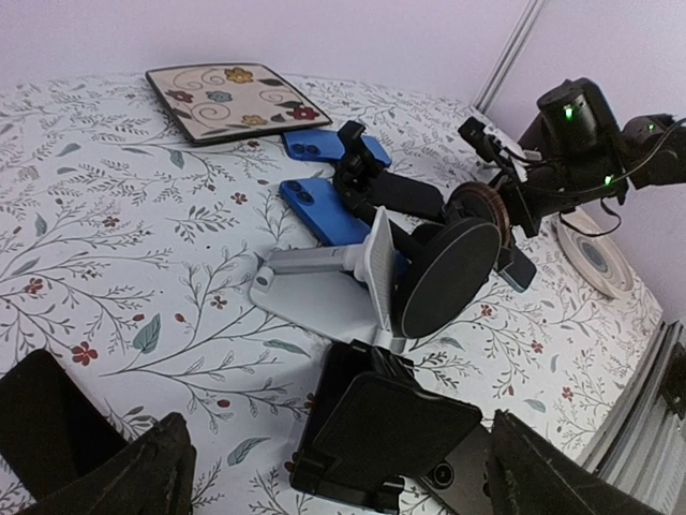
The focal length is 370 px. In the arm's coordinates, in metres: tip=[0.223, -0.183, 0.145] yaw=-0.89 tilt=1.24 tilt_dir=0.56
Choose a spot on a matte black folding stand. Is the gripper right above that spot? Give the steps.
Matte black folding stand: pixel (377, 429)
Going straight down, the gripper lands at: (264, 489)
Offset right in the image ≈ 0.043 m
Offset up in the image ≈ 0.024 m
Image right, in the arm's axes = (cos(yaw), sin(yaw)) = (cos(-0.89), sin(-0.89)) = (0.629, -0.777)
Image up, in the arm's axes = (-sin(yaw), cos(yaw)) = (0.777, 0.629)
Move = offset right × image right + offset up × image up = 0.043 × (0.629, -0.777) + 0.024 × (0.777, 0.629) = (0.046, -0.018) m
Goal = tip + move = (0.223, -0.183) + (0.046, -0.018) = (0.269, -0.201) m
Distance to move = √(0.046² + (-0.018)²) = 0.049 m
Lined up (within 0.02 m)? 0.049 ≥ 0.02, so no
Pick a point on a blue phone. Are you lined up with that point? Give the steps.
Blue phone: pixel (313, 144)
Going straight down, the gripper lands at: (264, 489)
Offset right in the image ≈ 0.008 m
Offset up in the image ≈ 0.383 m
Image right, in the arm's axes = (cos(yaw), sin(yaw)) = (cos(-0.89), sin(-0.89)) = (0.629, -0.777)
Image up, in the arm's axes = (-sin(yaw), cos(yaw)) = (0.777, 0.629)
Move = offset right × image right + offset up × image up = 0.008 × (0.629, -0.777) + 0.383 × (0.777, 0.629) = (0.303, 0.235) m
Goal = tip + move = (0.223, -0.183) + (0.303, 0.235) = (0.526, 0.052) m
Distance to move = √(0.303² + 0.235²) = 0.383 m
Lined up (within 0.02 m)? 0.383 ≥ 0.02, so no
